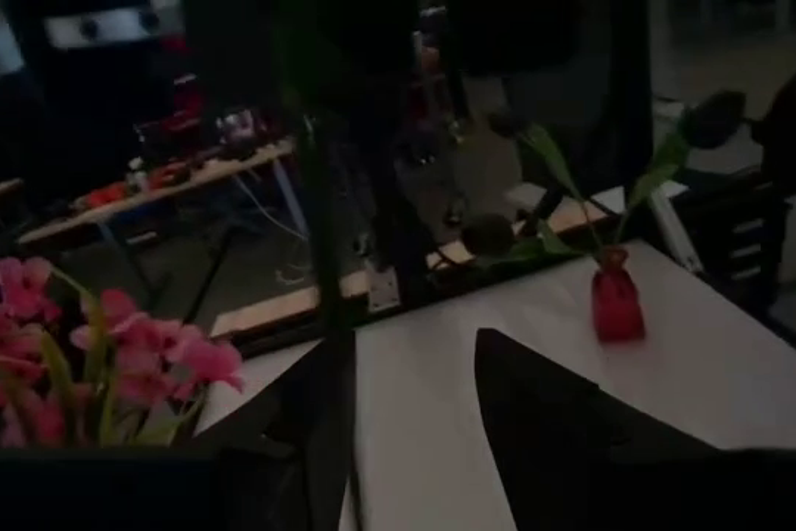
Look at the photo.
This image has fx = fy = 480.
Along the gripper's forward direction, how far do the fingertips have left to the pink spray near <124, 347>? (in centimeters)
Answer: 9.3 cm
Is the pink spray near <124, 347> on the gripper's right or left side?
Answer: left
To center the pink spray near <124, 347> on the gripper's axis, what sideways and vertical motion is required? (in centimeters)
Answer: 12.5 cm left, then 5.1 cm down
